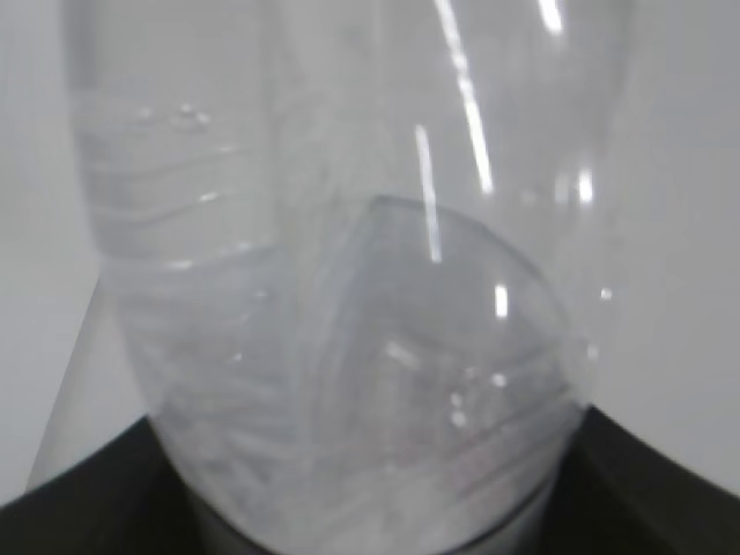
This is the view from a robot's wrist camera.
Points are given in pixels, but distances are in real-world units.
Kindly provide the distance between pixel (674, 392) and pixel (663, 411).
1.3 cm
Find the real distance, not the image one, between pixel (687, 442) and pixel (23, 310).
A: 90.7 cm
B: 184.5 cm
C: 375.2 cm
D: 44.6 cm
D
From where this photo was taken, how far away is pixel (707, 49)?
A: 23.9 cm
B: 34.3 cm
B
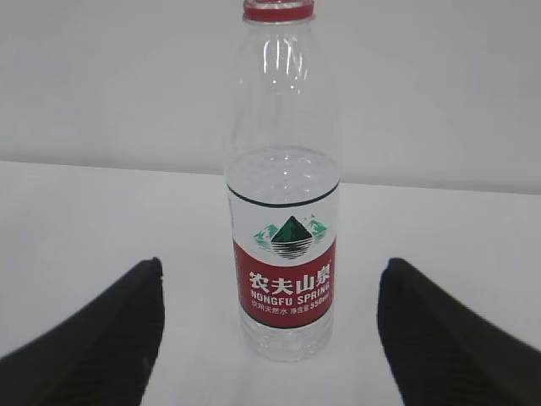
Kindly provide the distance between pixel (374, 199) and pixel (203, 39).
A: 33.4 cm
B: 23.6 cm
C: 16.7 cm
B
Find the real distance, not the image one, between pixel (440, 46) and pixel (392, 238).
A: 17.9 cm
B: 9.5 cm
C: 63.6 cm
D: 33.8 cm
A
From where this photo was taken, how far away is pixel (440, 46)?
A: 141.7 cm
B: 38.1 cm
C: 73.5 cm
D: 273.5 cm
B
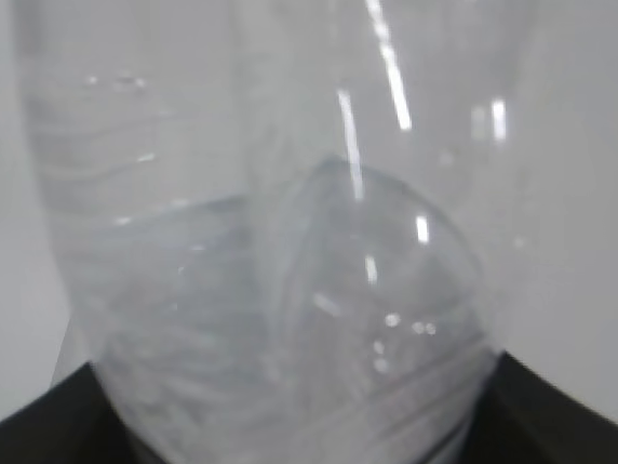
Kindly provide the distance between pixel (0, 398) and pixel (590, 264).
A: 5.0 cm
B: 42.9 cm
C: 20.9 cm
D: 10.2 cm
B
Find the real distance, not the image one, between pixel (585, 26) and pixel (26, 66).
A: 174.3 cm
B: 83.9 cm
C: 40.4 cm
C
From where this photo was taken, how far away is pixel (585, 26)?
A: 61.5 cm
B: 33.9 cm
B
